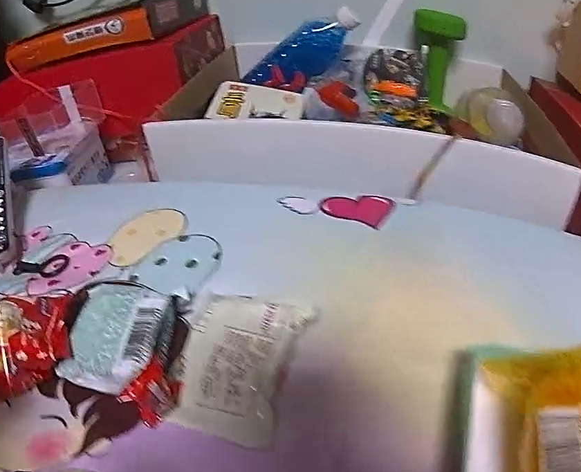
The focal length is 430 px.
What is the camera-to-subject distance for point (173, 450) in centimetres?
17.9

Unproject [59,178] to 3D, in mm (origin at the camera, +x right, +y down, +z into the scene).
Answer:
(-257, -79, 439)

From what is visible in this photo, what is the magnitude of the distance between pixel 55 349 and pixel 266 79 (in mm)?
468

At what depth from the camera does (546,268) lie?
0.280 metres

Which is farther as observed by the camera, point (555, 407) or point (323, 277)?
point (323, 277)

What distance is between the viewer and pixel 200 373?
19.9 cm

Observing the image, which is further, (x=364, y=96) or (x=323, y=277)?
(x=364, y=96)

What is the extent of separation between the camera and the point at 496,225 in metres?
0.317

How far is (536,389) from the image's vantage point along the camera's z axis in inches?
6.21

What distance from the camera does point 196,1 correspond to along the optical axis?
56.2 cm

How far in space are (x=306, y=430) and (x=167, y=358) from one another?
8.2cm

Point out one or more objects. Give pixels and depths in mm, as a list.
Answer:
- red packet (9, 349): 190 mm
- yellow packet (555, 439): 134 mm

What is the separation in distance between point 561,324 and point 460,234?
0.099 m

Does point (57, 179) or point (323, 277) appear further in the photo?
point (57, 179)

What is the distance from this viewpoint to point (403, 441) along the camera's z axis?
18.2 centimetres

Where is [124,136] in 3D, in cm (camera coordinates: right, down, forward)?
(-21.6, -14.5, 54.1)

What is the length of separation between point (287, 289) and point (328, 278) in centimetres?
2.8

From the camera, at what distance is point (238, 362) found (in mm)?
202
